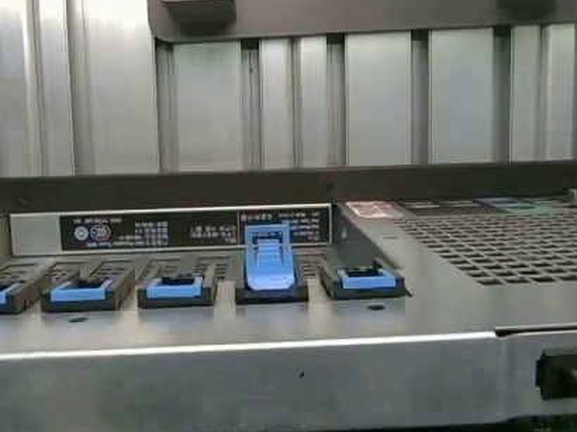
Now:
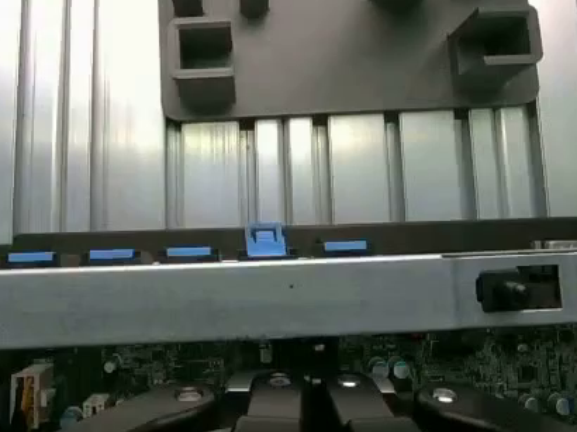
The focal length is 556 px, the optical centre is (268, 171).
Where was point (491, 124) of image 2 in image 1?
[537, 42]
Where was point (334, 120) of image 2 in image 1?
[352, 38]
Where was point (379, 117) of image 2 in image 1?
[405, 35]
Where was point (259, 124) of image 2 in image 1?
[265, 43]
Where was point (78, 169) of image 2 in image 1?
[56, 95]
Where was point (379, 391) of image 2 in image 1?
on the gripper
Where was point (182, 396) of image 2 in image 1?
on the gripper
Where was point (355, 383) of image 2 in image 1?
on the gripper
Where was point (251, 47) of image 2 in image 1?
out of view
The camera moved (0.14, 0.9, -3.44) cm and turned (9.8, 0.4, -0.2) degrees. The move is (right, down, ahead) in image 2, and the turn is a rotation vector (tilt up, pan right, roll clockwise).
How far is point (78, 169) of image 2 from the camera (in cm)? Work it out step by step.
Same point in image 1: (56, 95)
Lens distortion: small
With the camera's turn undone = (56, 95) rotated by (-9.8, -0.4, 0.2) degrees = (54, 190)
Parallax in x = 54 - 78 = -24 px
Pixels from centre = 54 - 268 = -214 px
Depth = (focal length · move right - pixels from centre · move ahead) / parallax = (556 · 0.14 - (-214) · (-3.44)) / (-24) = (77.84 - 736.16) / (-24) = -658.32 / (-24) = 27.4 cm
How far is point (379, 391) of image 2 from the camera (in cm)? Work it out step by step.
Same point in image 1: it moves with the camera, so can't triangulate
Depth by eye ≈ 10.8 cm
